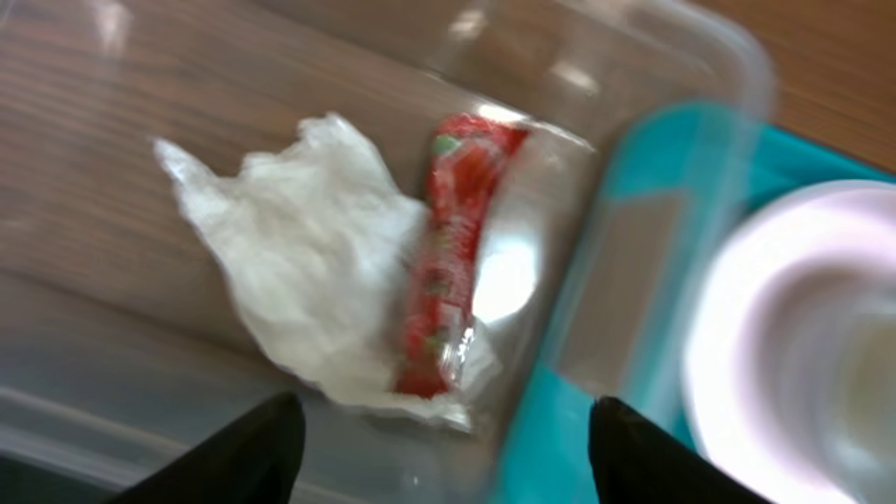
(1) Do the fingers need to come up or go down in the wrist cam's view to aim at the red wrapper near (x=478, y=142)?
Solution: up
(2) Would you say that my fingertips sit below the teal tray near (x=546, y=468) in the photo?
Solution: no
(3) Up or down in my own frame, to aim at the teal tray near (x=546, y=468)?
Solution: down
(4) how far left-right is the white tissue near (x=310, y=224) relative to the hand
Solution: left 56 mm
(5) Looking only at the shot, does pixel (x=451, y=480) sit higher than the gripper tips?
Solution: no
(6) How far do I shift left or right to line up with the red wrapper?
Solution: right 14 mm
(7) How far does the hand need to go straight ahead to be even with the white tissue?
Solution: 99 mm
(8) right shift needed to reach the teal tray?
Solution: yes
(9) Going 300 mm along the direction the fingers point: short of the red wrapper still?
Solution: no
